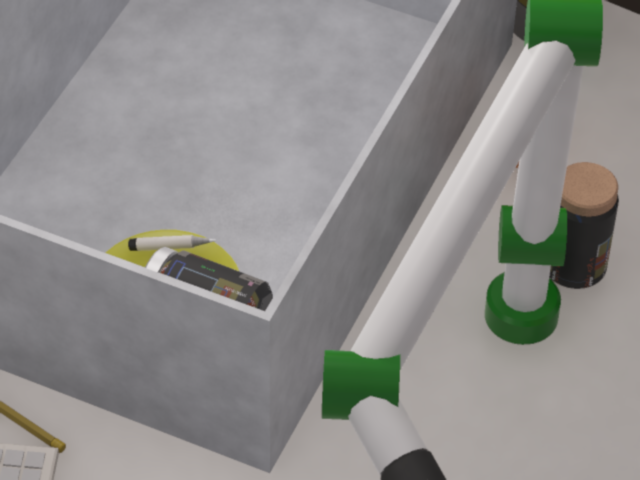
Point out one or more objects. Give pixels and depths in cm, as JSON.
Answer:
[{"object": "marker", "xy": [166, 242], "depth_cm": 211.7}]

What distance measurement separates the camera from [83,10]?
7.452ft

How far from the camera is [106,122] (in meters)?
2.264

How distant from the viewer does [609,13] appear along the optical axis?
2.382m

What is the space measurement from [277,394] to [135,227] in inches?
12.62

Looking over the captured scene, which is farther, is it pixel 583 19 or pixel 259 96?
pixel 259 96

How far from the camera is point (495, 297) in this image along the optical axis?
2.083m

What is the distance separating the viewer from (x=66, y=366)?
2.010 m

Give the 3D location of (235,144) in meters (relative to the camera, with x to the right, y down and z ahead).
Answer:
(-0.085, -0.096, 2.247)

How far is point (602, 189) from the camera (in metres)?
2.056

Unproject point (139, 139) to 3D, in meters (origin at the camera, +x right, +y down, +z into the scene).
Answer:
(-0.182, -0.101, 2.249)

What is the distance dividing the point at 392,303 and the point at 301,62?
669mm

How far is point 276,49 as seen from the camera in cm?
233.5

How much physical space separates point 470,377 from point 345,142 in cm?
31.3

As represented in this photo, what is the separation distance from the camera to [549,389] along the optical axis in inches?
81.02

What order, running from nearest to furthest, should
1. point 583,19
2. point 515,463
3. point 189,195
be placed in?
point 583,19
point 515,463
point 189,195

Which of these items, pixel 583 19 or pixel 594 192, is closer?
pixel 583 19

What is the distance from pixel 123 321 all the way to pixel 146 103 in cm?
42.0
